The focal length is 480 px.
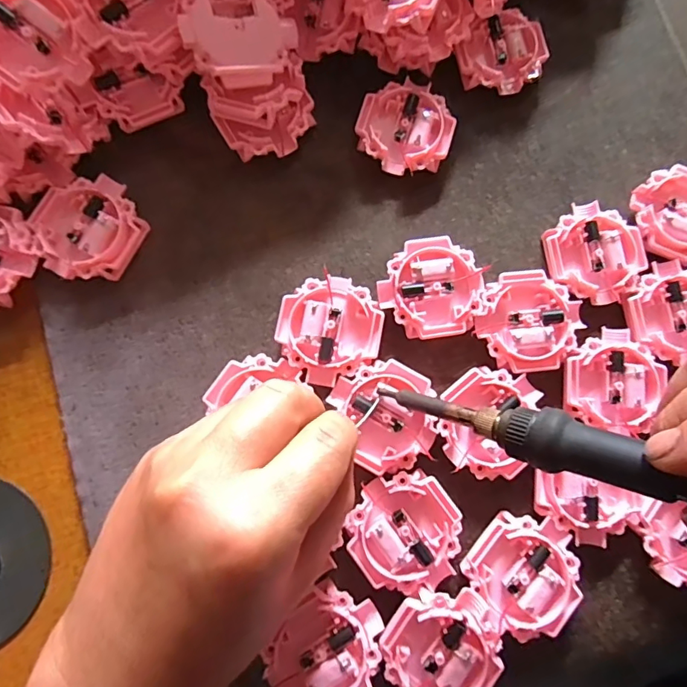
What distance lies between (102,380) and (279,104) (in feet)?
0.558

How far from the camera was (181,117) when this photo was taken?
10.75 inches

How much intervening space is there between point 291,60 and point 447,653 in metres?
0.301

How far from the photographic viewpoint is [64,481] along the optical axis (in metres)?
0.259

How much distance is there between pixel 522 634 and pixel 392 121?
26.5 cm

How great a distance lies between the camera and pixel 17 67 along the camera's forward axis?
237 millimetres

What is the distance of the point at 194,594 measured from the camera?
0.498 ft

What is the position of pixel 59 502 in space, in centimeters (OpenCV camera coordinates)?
(-14.1, 7.9, 25.9)

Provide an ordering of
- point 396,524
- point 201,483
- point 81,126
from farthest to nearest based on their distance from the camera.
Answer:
point 81,126
point 396,524
point 201,483

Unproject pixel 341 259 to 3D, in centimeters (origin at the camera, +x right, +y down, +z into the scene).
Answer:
(0.0, -4.7, 26.1)

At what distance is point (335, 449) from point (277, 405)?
27mm

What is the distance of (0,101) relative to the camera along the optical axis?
0.796 feet

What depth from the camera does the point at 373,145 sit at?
25.5 cm

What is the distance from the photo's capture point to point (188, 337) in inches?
10.26

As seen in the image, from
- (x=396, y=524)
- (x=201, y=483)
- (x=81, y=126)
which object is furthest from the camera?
(x=81, y=126)

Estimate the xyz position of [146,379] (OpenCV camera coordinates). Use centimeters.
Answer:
(-10.1, 1.8, 26.0)

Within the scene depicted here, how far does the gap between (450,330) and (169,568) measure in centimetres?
15.7

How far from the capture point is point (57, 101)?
0.255 meters

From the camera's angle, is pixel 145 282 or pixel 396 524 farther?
pixel 145 282

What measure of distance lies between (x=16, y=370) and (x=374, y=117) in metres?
0.234

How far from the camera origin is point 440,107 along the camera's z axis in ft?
0.835

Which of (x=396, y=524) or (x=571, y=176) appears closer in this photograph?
(x=396, y=524)
